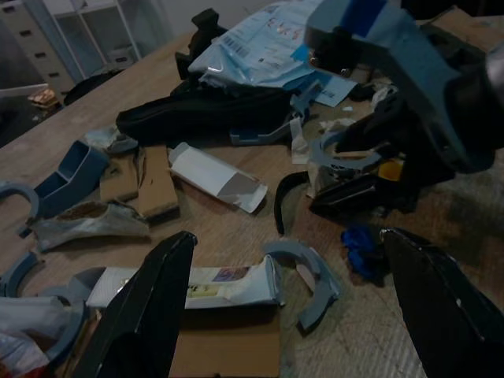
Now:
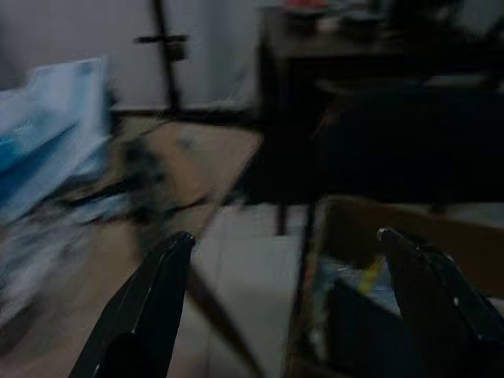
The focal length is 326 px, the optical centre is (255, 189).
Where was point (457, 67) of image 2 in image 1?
out of view
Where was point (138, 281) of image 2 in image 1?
on the gripper
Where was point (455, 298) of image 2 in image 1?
on the gripper
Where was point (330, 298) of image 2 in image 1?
out of view
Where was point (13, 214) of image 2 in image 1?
[342, 90]
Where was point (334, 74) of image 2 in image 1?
out of view
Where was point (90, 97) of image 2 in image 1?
out of view
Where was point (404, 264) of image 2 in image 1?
on the gripper
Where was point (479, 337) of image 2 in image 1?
on the gripper
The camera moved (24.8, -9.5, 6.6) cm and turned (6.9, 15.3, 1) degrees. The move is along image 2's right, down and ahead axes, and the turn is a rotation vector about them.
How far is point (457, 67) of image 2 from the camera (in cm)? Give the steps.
In image 1: out of view, so can't triangulate
Estimated depth ≈ 94.1 cm
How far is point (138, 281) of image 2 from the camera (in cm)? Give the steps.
In image 1: it moves with the camera, so can't triangulate
Estimated depth ≈ 7.8 cm
